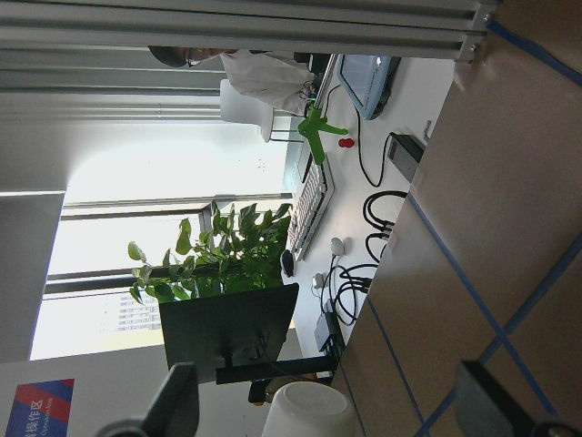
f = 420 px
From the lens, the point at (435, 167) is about 0.541 meters away.
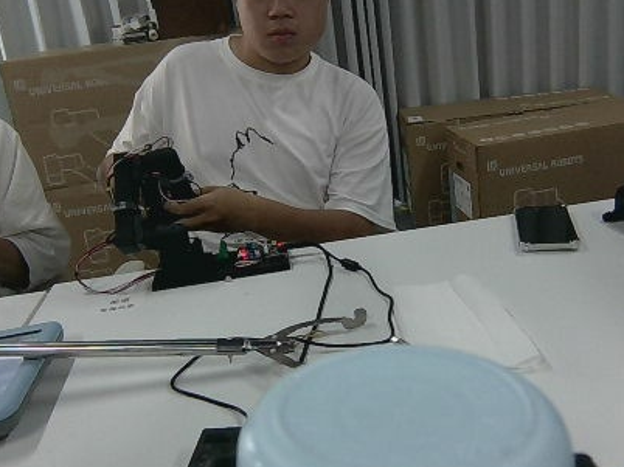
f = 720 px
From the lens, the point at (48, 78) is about 2.648 meters away.
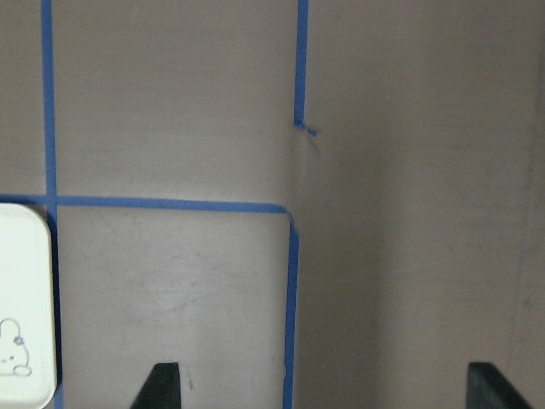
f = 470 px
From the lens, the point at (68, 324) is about 0.491 meters away.
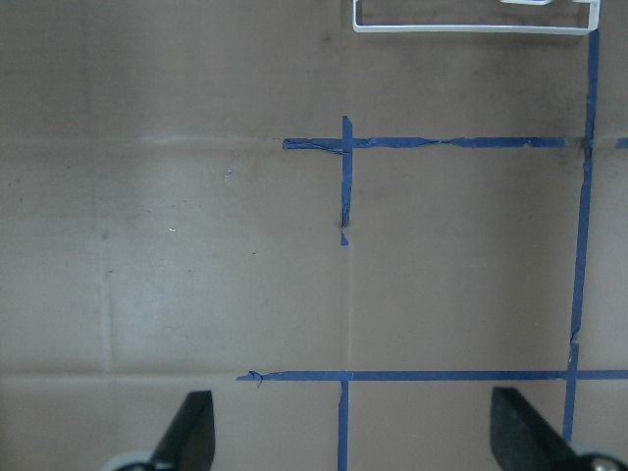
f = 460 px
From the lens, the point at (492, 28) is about 0.434 meters away.
